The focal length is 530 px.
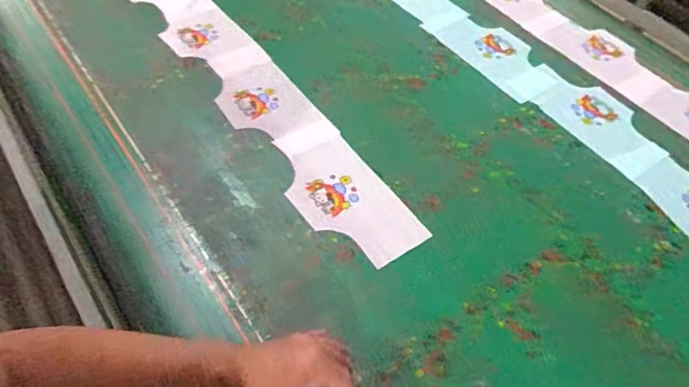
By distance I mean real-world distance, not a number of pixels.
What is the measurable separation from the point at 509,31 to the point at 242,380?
3.156ft

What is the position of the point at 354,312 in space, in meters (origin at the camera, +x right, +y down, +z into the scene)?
(0.014, 0.168, 0.745)

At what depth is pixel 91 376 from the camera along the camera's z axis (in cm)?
51.3

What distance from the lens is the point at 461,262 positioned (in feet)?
2.618

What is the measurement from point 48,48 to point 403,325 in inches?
37.73

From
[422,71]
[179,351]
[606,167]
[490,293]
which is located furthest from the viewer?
[422,71]

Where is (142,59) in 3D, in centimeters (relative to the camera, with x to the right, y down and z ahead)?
(-41.2, -27.3, 107.7)

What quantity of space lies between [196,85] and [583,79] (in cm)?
78.6

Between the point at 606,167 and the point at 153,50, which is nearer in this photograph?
the point at 606,167

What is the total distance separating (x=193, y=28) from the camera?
3.657 feet

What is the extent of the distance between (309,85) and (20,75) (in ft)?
2.137

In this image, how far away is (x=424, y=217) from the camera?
2.818ft

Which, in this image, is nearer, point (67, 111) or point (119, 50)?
point (67, 111)

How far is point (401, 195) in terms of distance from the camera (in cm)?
88.6

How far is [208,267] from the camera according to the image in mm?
772

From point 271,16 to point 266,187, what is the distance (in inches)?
18.92

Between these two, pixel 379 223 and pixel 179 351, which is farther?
pixel 379 223

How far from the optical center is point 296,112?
0.981m

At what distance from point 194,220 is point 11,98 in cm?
55.4

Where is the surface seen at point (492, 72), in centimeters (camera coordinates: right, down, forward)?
(30.4, -24.8, 108.3)

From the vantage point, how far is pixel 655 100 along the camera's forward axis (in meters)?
1.056

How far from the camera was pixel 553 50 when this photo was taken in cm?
115.5

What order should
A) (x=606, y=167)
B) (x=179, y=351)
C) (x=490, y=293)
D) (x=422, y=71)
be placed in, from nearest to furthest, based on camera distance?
1. (x=179, y=351)
2. (x=490, y=293)
3. (x=606, y=167)
4. (x=422, y=71)
